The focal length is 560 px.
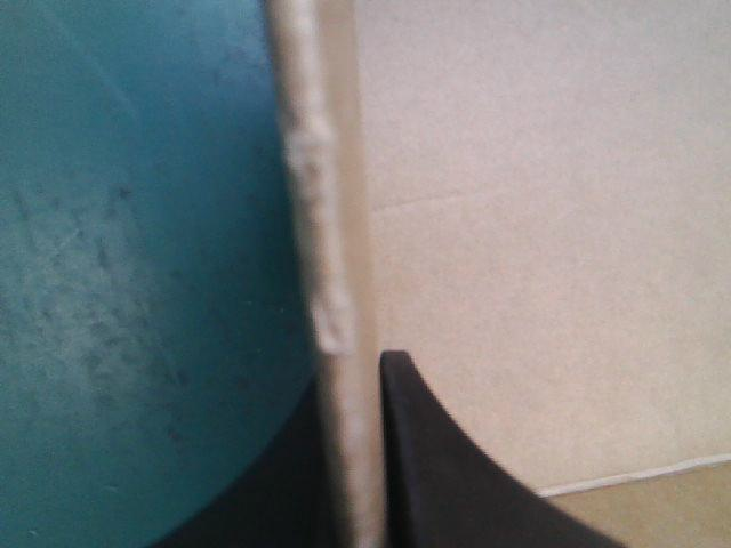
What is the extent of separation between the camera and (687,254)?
0.17m

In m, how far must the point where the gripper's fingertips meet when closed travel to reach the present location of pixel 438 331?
0.05

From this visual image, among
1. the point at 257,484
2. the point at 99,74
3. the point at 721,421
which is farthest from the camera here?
the point at 721,421

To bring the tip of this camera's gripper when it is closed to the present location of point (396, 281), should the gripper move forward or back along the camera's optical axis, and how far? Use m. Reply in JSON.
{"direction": "forward", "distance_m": 0.042}

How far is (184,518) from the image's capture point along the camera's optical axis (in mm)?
181

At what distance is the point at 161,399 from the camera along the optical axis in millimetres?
170

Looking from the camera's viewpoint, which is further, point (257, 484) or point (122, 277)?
point (122, 277)

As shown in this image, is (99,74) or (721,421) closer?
(99,74)

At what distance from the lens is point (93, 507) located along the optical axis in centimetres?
17.7

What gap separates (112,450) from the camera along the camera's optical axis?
0.566ft

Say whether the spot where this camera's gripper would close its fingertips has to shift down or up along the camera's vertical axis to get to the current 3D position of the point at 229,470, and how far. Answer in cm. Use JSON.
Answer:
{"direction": "down", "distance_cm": 3.9}

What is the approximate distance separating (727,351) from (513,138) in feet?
0.32

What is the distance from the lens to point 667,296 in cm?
17.4

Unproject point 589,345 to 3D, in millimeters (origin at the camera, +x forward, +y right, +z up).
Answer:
(174, 70, -31)

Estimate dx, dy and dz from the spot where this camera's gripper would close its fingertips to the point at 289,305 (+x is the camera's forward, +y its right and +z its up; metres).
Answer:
(0.046, -0.023, 0.014)

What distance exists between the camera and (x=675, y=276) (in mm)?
173

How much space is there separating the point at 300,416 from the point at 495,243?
93 millimetres

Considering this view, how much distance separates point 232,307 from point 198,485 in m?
0.06

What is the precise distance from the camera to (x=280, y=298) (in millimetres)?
165

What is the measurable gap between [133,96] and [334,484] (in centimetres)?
11.7

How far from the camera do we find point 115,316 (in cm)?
16.2

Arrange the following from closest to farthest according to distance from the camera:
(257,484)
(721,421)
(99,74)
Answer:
1. (257,484)
2. (99,74)
3. (721,421)

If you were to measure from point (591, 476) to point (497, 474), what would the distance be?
130 mm

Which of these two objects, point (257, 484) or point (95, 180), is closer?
point (257, 484)

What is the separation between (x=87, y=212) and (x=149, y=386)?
2.12 inches

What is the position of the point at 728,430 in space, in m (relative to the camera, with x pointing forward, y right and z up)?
(0.186, 0.119, -0.060)

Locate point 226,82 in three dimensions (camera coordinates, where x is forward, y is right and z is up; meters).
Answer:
(0.150, -0.035, 0.043)
